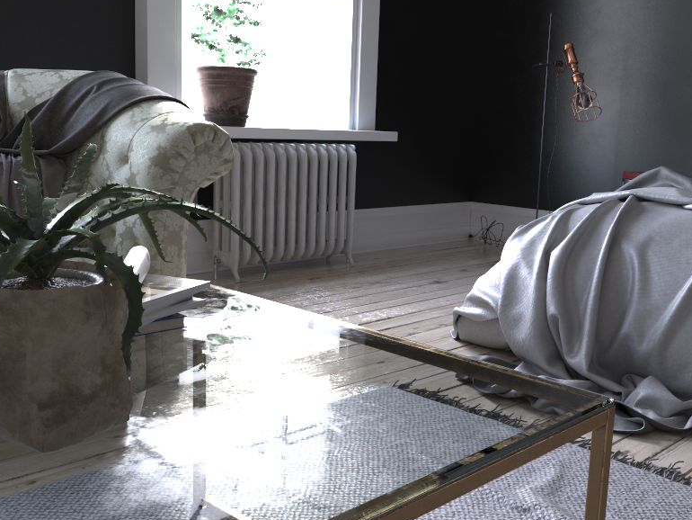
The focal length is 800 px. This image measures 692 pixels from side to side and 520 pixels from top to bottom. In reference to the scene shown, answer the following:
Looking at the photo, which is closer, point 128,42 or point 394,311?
point 394,311

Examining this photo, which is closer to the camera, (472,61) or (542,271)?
(542,271)

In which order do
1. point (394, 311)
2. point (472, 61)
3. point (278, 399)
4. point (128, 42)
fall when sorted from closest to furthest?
point (278, 399)
point (394, 311)
point (128, 42)
point (472, 61)

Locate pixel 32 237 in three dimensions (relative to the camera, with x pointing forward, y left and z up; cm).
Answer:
(99, 38, 3)

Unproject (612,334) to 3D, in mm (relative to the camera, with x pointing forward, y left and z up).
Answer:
(2966, -1002, -279)

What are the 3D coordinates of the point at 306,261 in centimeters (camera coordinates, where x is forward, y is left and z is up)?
(555, 28, -1)

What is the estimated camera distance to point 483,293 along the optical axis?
11.0 feet

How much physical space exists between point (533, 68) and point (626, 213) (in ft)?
11.3

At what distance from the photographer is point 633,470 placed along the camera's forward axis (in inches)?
89.3

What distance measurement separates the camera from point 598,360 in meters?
2.98

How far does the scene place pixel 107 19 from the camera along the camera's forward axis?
4.39 metres

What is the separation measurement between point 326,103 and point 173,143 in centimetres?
313

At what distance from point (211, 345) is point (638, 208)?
7.83ft

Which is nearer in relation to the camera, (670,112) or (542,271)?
(542,271)

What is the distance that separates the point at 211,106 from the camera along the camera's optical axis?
470 cm

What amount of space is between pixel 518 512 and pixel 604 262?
131cm

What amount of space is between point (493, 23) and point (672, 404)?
465cm

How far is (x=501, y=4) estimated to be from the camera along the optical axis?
6.51 meters

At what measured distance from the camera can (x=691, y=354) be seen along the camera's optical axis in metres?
2.75

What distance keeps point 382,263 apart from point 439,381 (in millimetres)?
4370

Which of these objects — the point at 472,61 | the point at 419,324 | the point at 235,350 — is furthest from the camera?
the point at 472,61

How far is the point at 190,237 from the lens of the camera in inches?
195

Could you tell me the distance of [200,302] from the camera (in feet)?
5.02
